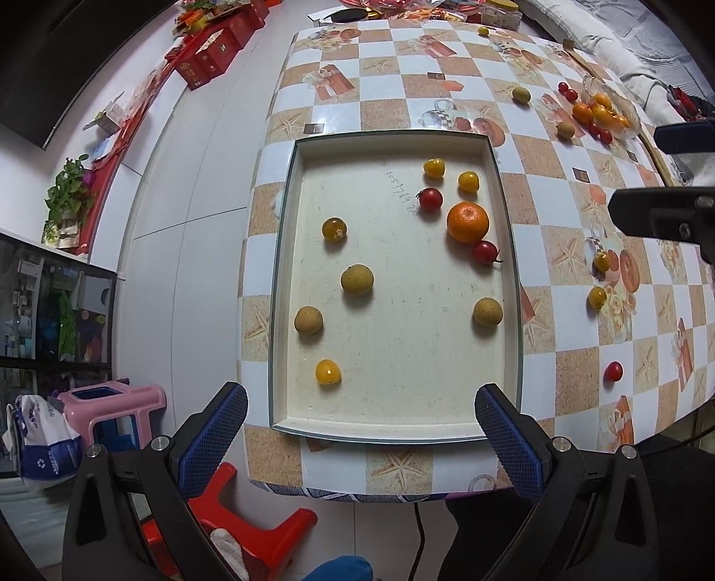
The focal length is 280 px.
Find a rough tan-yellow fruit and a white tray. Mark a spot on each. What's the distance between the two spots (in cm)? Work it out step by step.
Rough tan-yellow fruit: at (358, 279), depth ≈ 23.3 cm
White tray: at (410, 351), depth ≈ 23.9 cm
Offset across the image ≈ 7.8 cm
Depth offset = 23.9 - 23.3 = 0.6 cm
Straight-line distance = √(offset across the image² + depth offset²) = √(7.8² + 0.6²) = 7.8 cm
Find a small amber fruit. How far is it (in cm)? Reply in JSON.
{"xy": [334, 226], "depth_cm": 24.7}
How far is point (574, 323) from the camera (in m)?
0.22
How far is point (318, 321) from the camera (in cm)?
23.9
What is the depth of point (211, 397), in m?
0.87
